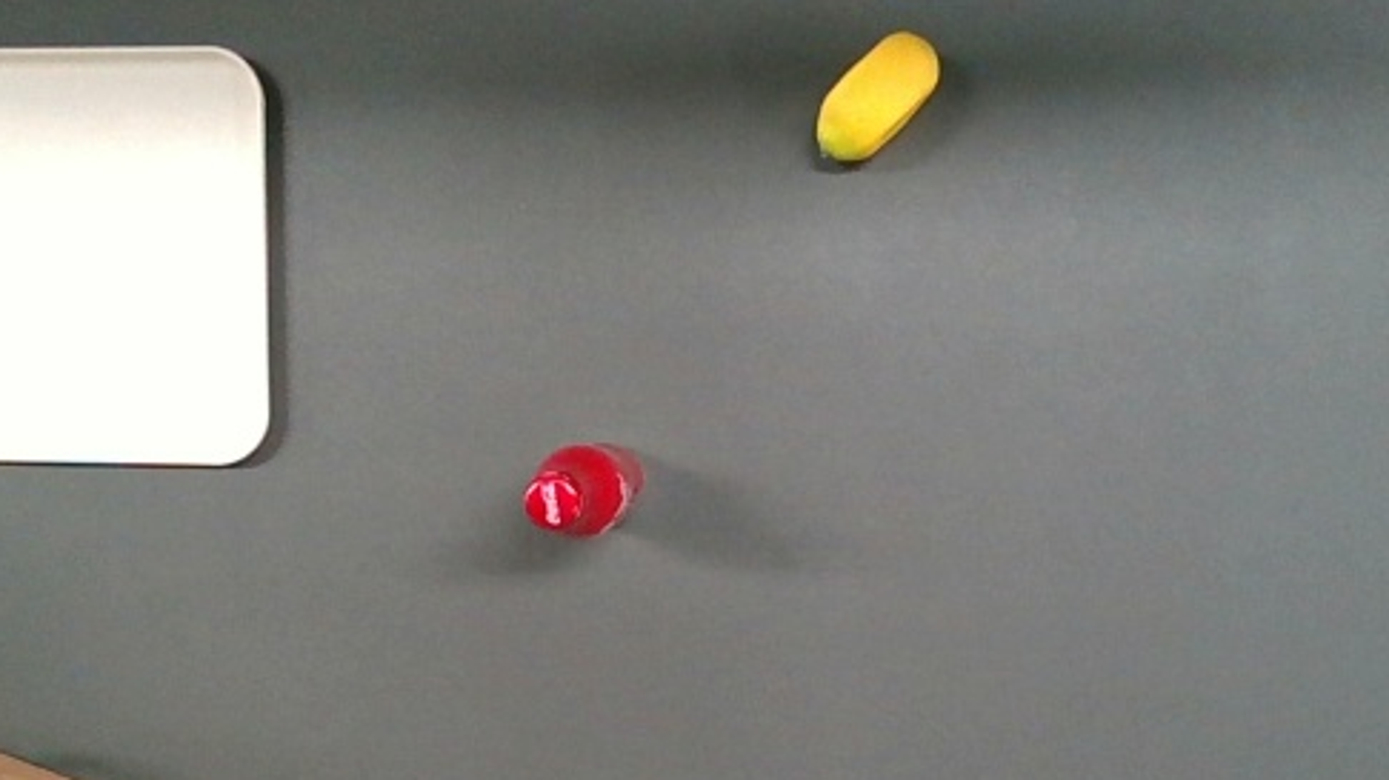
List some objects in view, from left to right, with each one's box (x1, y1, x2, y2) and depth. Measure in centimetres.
red bottle: [523, 443, 643, 537]; 55.6 cm
yellow mango: [817, 31, 940, 163]; 63.8 cm

